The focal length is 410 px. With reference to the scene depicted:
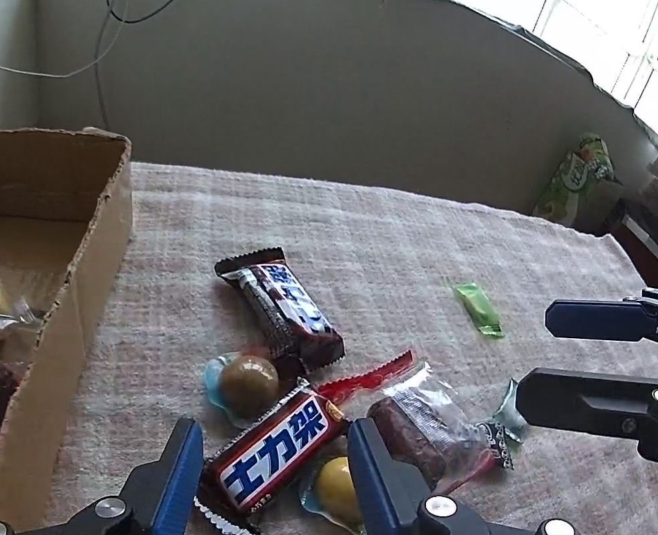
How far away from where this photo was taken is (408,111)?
2.402ft

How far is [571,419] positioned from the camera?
0.345 feet

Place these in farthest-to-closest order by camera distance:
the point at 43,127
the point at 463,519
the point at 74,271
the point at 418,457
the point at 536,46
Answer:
the point at 536,46
the point at 43,127
the point at 418,457
the point at 74,271
the point at 463,519

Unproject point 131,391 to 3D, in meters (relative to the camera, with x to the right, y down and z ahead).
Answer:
(-0.088, 0.054, 0.161)

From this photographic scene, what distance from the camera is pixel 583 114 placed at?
2.675 feet

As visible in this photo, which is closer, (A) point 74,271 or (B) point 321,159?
(A) point 74,271

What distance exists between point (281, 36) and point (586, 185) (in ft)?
2.443

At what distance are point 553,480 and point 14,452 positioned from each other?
25.4 centimetres

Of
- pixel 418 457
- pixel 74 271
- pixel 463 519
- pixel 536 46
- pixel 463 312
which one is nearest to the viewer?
pixel 463 519

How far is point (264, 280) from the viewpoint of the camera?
209 mm

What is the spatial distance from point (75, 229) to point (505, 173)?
904 millimetres

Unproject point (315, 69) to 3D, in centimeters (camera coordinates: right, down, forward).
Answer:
(-1.5, -33.6, 63.9)

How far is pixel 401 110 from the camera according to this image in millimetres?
728

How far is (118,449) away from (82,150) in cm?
16.1

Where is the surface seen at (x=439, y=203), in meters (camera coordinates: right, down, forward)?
(0.103, -0.061, 0.371)

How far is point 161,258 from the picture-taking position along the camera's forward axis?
8.78 inches

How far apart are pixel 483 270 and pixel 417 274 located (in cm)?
7.1

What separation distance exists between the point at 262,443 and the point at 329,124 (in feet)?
2.161

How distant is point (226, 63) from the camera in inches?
23.38

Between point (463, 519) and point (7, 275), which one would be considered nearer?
point (463, 519)

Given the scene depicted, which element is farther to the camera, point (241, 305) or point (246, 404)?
point (241, 305)

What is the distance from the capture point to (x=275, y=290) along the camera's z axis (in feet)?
0.675

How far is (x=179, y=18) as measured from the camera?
0.522 meters
